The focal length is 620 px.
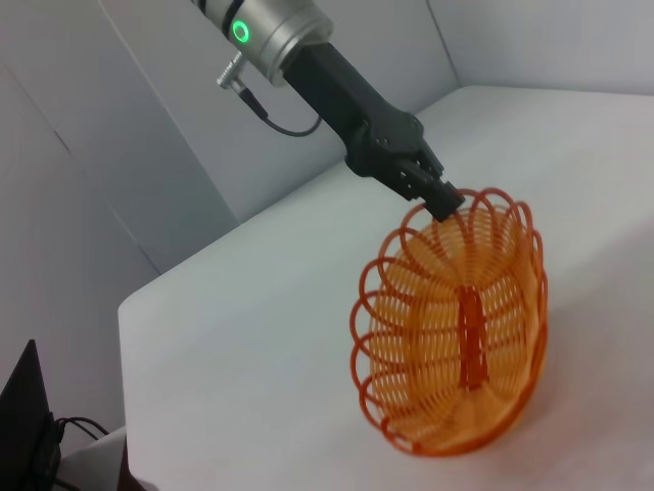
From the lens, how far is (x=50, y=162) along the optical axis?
1.112 metres

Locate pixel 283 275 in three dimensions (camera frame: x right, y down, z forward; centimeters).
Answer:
(-5.7, 3.3, 69.9)

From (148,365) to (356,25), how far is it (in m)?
0.569

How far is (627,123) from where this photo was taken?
0.609m

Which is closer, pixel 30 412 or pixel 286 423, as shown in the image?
pixel 286 423

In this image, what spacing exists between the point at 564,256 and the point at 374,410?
0.620 feet

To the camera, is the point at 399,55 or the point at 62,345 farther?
the point at 62,345

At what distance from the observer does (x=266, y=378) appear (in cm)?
53.8

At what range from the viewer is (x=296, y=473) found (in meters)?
0.421

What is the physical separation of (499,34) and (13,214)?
0.873 meters

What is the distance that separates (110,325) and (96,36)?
544 millimetres

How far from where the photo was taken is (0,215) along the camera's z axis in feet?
3.652

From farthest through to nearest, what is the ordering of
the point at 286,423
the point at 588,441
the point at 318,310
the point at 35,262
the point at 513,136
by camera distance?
the point at 35,262 → the point at 513,136 → the point at 318,310 → the point at 286,423 → the point at 588,441

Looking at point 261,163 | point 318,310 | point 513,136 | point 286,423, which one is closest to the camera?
point 286,423

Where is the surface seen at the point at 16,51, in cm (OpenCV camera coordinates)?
(-52.8, -32.5, 104.0)

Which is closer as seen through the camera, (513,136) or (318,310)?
(318,310)

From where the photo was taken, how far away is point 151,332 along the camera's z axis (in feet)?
2.454

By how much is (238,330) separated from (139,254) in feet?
2.110

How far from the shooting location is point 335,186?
2.856ft

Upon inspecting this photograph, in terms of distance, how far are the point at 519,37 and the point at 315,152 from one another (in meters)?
0.333

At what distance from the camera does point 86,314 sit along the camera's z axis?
1213mm

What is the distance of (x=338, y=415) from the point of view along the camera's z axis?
17.68 inches

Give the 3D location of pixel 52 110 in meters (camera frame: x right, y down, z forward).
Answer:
(-0.488, -0.236, 1.085)
